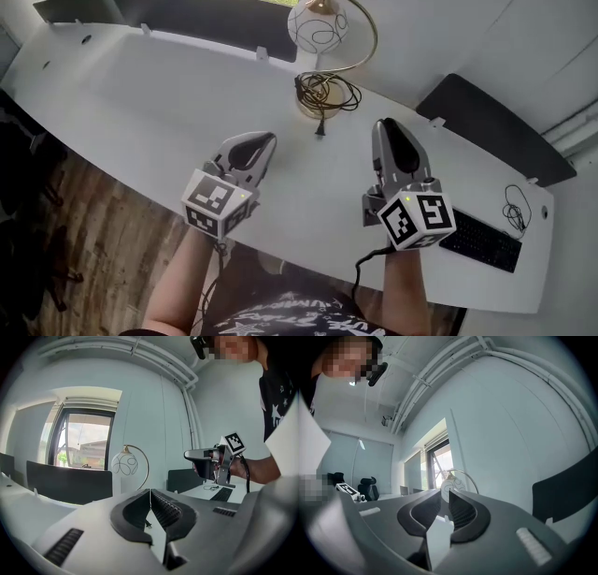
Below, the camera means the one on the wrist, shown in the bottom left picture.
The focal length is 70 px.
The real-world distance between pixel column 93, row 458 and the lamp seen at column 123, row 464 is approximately 0.588 m.
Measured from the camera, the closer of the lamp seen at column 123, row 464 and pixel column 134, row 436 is the lamp seen at column 123, row 464.
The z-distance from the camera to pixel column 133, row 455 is 0.341 m.
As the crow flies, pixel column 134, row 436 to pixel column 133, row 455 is 0.291 m.
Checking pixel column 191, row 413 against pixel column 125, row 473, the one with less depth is pixel column 125, row 473.
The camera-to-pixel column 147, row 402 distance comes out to 0.676 m.
